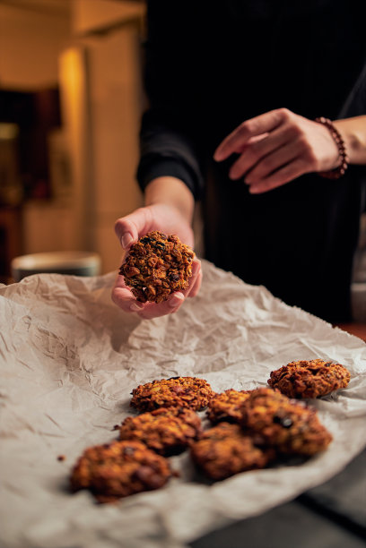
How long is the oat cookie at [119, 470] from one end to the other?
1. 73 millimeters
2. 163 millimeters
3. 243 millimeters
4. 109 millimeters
1.

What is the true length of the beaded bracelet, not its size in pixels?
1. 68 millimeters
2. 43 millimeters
1.

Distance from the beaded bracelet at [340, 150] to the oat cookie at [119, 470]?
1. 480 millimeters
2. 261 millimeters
1.

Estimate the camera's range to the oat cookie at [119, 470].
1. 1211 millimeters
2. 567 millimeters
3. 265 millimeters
2.

